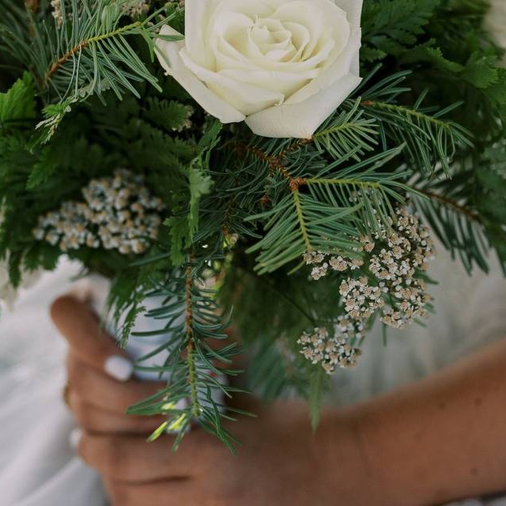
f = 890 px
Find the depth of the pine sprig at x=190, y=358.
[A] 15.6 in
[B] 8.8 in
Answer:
[A] 15.6 in
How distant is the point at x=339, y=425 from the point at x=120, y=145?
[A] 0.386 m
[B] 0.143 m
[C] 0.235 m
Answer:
[C] 0.235 m
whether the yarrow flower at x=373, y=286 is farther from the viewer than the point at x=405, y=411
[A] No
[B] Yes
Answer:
[A] No
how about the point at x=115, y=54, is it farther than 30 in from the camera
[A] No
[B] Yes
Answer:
[A] No
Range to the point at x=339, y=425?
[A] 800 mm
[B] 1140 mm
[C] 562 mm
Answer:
[C] 562 mm
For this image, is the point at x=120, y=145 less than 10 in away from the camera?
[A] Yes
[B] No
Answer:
[B] No
